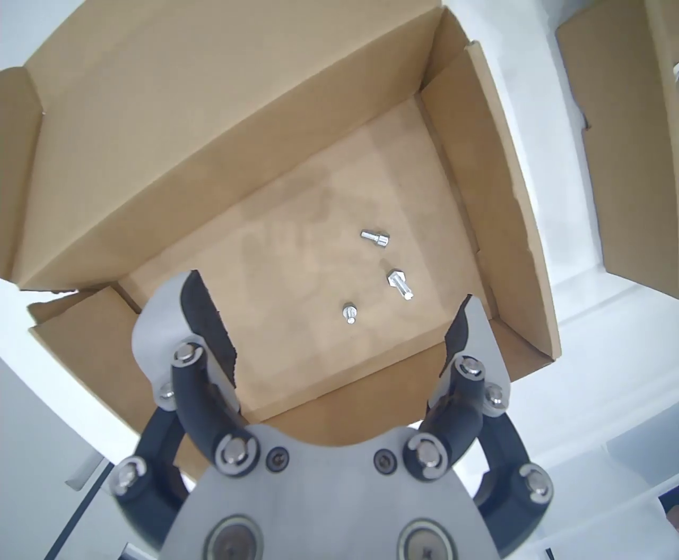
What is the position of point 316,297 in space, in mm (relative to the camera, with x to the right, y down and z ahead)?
(-13, 12, 226)

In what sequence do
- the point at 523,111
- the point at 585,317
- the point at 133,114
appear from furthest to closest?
the point at 585,317 > the point at 523,111 > the point at 133,114

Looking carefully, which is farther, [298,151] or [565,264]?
[565,264]

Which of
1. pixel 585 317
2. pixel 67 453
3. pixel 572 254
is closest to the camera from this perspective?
pixel 572 254

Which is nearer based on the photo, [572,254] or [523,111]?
[523,111]

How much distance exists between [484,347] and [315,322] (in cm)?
15.7

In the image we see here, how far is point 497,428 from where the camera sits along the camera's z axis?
3.03 inches

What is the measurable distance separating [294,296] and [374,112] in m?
0.154

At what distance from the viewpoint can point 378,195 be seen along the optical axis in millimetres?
196

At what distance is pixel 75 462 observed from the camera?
17.89 inches

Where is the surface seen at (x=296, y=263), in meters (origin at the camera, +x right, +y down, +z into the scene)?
(-0.029, -0.017, 0.215)

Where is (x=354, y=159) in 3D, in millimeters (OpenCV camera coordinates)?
(18, -92, 187)

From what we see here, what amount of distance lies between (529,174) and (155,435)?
0.278 meters

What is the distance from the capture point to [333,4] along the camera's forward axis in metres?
0.120

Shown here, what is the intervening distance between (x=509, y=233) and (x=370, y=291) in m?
0.110

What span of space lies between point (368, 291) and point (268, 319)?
0.095m

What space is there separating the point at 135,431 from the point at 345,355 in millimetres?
185

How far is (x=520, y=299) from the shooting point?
0.183m

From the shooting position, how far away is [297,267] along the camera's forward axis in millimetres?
216

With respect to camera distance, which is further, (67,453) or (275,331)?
(67,453)

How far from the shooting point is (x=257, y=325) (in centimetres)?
23.5

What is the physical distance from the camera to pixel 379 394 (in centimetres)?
23.4

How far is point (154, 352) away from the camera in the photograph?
0.296ft
